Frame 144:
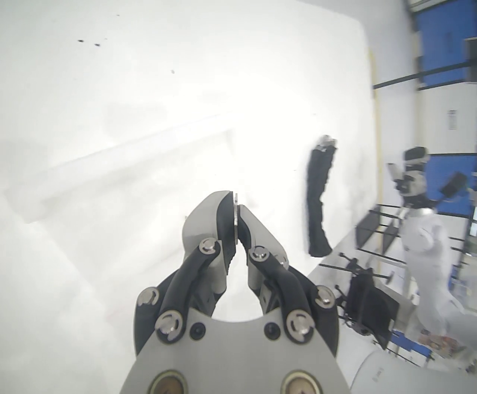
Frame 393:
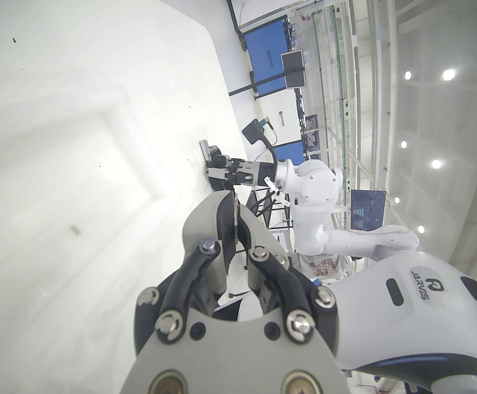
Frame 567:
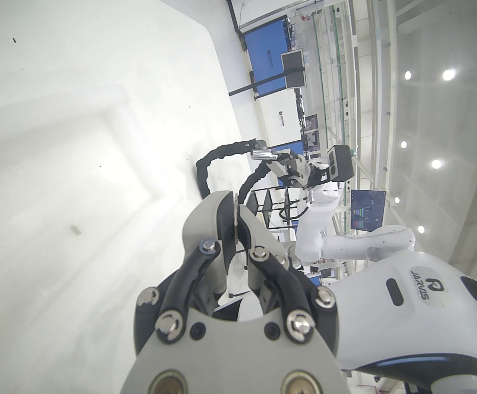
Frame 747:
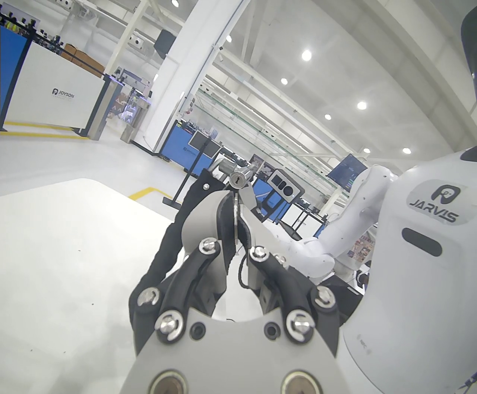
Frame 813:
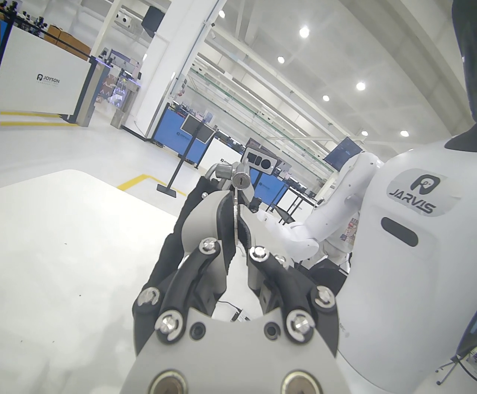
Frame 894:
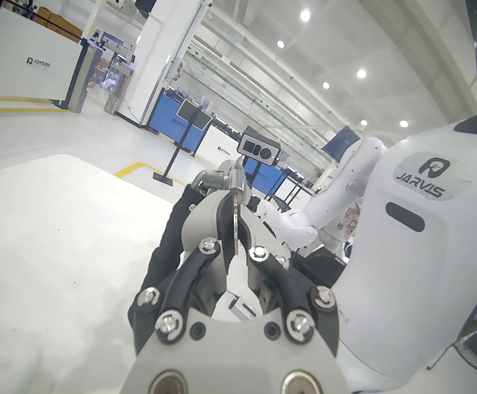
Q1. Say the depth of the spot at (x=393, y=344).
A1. 10.3 inches.

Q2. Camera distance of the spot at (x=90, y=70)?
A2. 98.4 inches.

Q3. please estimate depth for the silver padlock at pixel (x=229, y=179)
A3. 6.3 inches.

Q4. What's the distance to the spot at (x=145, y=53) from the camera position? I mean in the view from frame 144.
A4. 7.8 inches.

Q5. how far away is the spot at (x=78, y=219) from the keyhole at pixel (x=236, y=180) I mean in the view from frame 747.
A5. 18.8 inches.

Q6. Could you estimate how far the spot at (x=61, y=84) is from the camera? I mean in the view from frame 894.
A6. 92.5 inches.

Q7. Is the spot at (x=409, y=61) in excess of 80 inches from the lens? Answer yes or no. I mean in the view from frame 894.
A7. Yes.

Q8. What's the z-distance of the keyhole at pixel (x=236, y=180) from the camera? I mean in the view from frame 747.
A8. 7.7 inches.

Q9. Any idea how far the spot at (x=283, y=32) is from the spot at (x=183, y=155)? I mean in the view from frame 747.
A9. 142.8 inches.

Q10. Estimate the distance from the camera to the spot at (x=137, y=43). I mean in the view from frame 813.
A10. 200.5 inches.

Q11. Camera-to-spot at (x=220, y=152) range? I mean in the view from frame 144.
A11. 10.7 inches.

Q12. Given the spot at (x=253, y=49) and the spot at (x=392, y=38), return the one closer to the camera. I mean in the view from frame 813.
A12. The spot at (x=392, y=38).

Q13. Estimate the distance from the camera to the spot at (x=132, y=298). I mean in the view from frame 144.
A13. 8.9 inches.

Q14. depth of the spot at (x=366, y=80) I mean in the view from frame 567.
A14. 198.6 inches.

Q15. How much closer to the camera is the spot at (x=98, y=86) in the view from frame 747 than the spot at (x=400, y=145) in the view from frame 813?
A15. 78.3 inches.

